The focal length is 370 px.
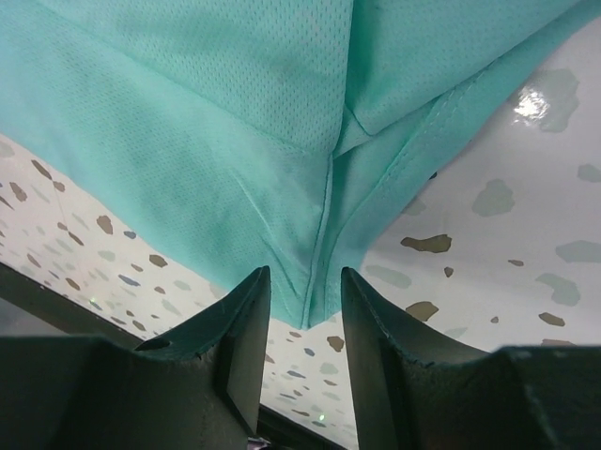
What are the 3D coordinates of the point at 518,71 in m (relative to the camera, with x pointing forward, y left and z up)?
(0.091, -0.052, 0.040)

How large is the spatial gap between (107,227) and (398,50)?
21.1 cm

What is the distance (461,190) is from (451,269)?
4.0 centimetres

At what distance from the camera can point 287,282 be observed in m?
0.160

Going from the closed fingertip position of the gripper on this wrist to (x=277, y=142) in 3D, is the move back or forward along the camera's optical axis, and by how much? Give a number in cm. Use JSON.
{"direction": "back", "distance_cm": 3.6}

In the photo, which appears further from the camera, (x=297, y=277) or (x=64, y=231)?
(x=64, y=231)

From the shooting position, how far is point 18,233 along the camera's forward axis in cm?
30.1

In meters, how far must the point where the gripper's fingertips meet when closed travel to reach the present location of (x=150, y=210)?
0.071

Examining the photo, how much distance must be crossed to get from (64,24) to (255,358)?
4.82 inches

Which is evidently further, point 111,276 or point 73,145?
point 111,276

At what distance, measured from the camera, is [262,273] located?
0.134 m

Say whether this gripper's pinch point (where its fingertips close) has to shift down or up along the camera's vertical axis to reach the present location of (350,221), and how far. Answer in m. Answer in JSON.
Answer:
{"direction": "up", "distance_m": 0.021}

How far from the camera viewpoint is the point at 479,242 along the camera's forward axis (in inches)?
5.30

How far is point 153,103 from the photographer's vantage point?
5.13 inches

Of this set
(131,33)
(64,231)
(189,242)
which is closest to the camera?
(131,33)

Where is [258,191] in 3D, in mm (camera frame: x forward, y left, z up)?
(137, 18, 14)

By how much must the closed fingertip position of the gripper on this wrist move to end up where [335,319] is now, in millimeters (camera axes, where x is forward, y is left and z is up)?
(60, -17, -32)

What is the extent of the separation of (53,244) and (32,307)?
20.7 centimetres

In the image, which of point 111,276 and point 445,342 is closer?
point 445,342

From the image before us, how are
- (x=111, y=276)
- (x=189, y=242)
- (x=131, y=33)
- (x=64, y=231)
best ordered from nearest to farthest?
(x=131, y=33)
(x=189, y=242)
(x=64, y=231)
(x=111, y=276)

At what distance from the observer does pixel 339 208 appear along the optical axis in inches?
5.26

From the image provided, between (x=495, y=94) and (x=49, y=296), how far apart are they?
45.2cm

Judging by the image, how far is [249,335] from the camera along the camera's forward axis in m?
0.096

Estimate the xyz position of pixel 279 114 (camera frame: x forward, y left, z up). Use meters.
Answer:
(0.108, 0.008, 0.034)

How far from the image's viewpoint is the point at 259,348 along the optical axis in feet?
0.377

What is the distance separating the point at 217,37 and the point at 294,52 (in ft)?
0.072

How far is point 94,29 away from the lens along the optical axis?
0.367 feet
